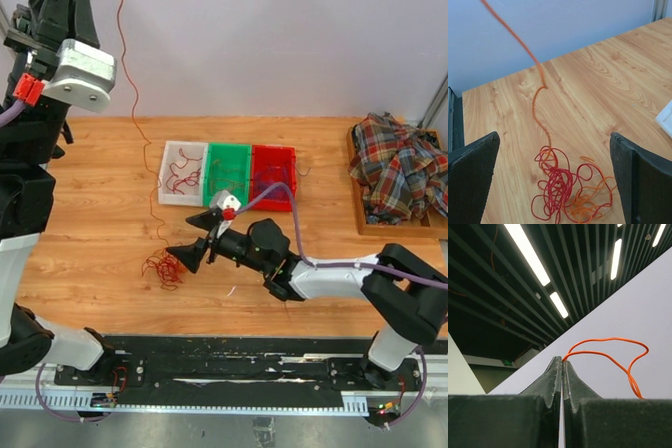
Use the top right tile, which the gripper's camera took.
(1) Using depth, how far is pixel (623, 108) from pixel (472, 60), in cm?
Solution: Just about 43.3 cm.
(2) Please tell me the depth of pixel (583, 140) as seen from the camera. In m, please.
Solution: I'd say 0.381 m.
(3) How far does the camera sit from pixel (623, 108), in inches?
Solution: 16.5 in or so.
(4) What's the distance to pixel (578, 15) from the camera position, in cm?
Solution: Somewhere near 59.5 cm.
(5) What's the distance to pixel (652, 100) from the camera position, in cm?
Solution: Approximately 41.9 cm.
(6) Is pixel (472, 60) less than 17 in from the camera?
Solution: No
